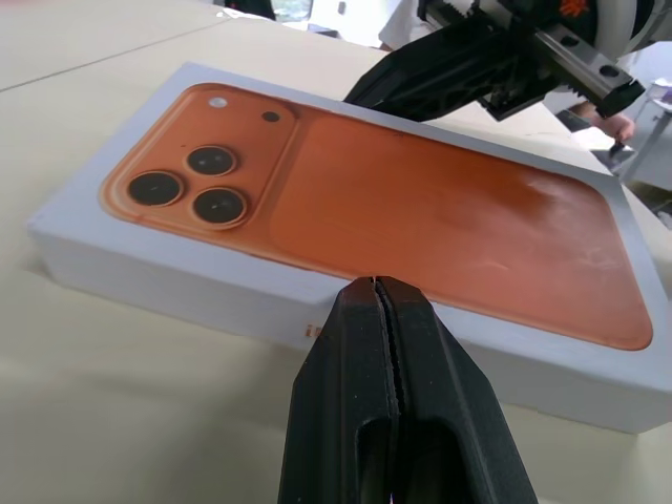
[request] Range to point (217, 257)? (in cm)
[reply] 10.2 cm
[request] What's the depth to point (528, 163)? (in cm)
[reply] 15.1 cm
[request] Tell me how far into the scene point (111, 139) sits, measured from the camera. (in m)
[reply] 0.126 m
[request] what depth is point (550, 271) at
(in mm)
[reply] 118 mm
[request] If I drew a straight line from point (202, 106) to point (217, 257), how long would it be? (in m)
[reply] 0.067 m
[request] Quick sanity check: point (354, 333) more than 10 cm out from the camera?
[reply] No
